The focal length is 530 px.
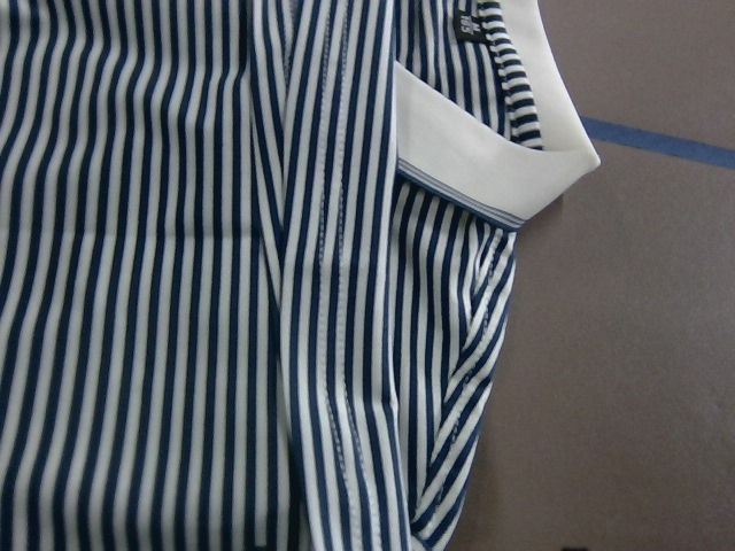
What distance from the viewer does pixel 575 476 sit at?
0.620 ft

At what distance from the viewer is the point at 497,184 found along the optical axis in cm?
19.8

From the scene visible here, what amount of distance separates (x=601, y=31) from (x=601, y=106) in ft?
0.14

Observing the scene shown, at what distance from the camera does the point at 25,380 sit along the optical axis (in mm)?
162

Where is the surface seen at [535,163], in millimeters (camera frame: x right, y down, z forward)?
(63, -42, 202)

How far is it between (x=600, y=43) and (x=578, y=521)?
0.21 meters

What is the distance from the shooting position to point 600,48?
0.25 m

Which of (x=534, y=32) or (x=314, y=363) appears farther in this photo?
(x=534, y=32)

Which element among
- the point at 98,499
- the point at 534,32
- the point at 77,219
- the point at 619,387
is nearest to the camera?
the point at 98,499

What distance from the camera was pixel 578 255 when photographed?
214 mm

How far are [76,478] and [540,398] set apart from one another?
0.15 metres

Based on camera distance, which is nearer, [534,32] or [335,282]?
[335,282]

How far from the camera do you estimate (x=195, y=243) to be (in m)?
0.18

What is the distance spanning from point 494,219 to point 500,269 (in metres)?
0.02

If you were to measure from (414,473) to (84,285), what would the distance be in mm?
124

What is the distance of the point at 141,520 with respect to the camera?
0.15 meters

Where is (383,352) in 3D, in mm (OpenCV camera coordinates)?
(5, 26, 173)

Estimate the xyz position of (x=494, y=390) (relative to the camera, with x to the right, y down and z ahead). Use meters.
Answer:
(0.045, 0.042, 0.192)

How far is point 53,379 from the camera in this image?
0.16 meters

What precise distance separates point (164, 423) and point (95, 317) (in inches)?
1.61

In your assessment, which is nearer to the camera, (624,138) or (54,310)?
(54,310)

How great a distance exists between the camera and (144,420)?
164mm

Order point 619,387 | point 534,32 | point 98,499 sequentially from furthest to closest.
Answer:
point 534,32, point 619,387, point 98,499
